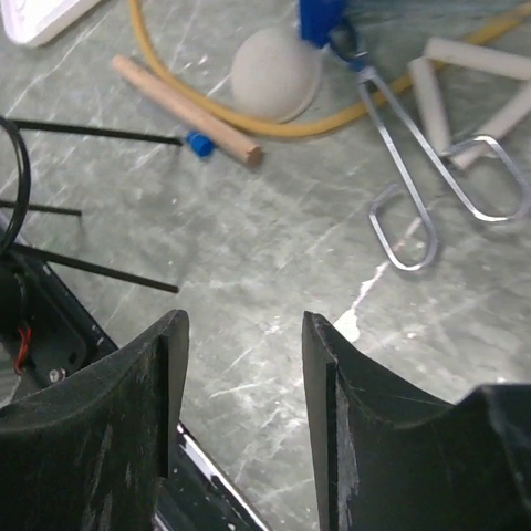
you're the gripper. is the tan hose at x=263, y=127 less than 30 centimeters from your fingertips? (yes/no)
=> Yes
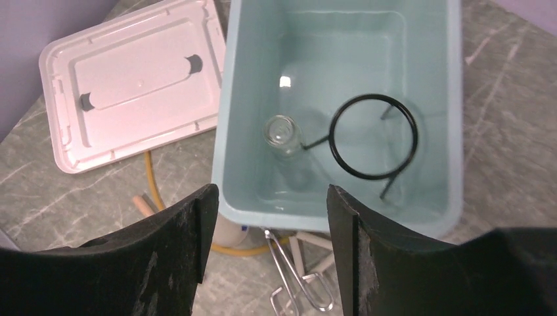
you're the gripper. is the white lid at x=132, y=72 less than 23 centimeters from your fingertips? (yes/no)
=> No
